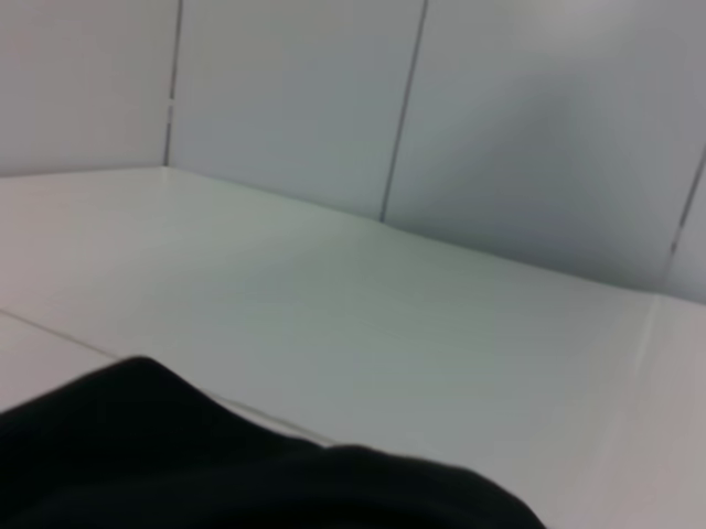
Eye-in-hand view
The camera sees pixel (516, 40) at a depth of 89.4 centimetres.
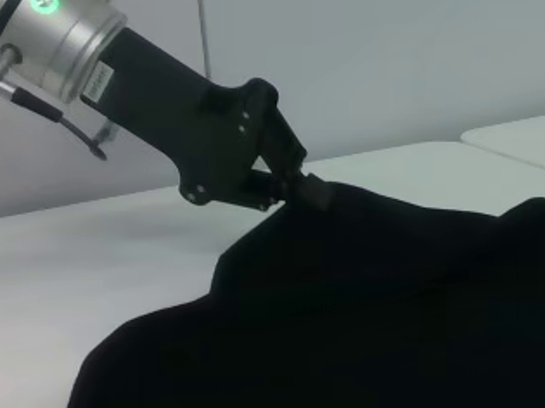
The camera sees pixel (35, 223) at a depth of 76.2 centimetres.
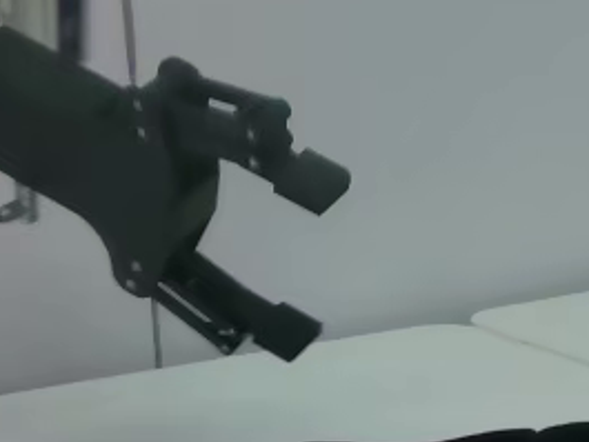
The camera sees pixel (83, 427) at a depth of 72.3 centimetres.
